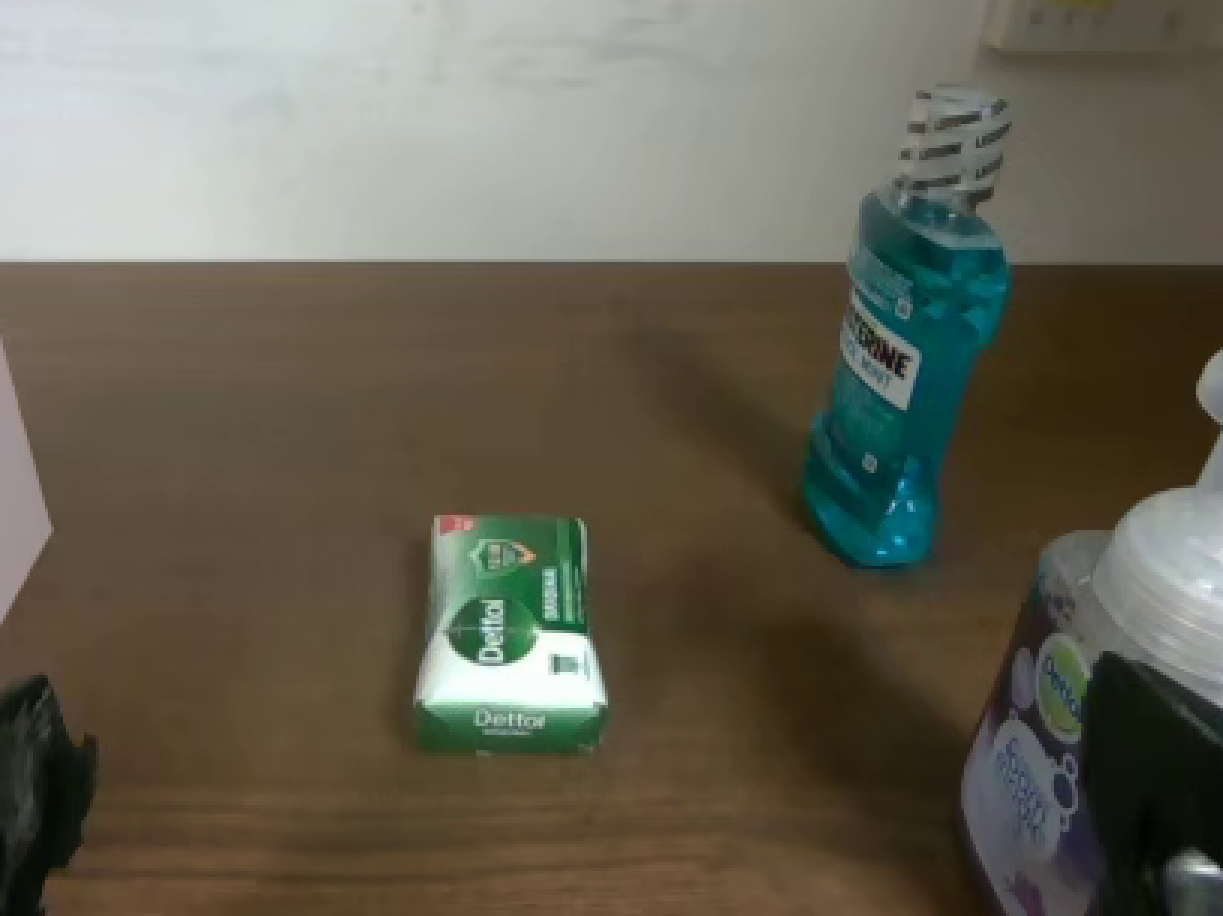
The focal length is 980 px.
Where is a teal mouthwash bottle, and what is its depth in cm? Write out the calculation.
Location: (929, 263)
Endpoints: (867, 564), (966, 92)
Span in pixels = √((966 - 867)² + (564 - 92)²) = 482 px
True span ≈ 17.6 cm
Distance = focal length × true span / span in pixels = 980 × 17.6 / 482 = 35.8 cm
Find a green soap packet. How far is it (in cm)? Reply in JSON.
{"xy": [507, 700], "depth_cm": 28.4}
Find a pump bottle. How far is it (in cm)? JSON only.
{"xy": [1212, 595], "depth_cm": 19.2}
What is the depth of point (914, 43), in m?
0.588
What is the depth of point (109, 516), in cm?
38.9
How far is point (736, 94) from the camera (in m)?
0.594
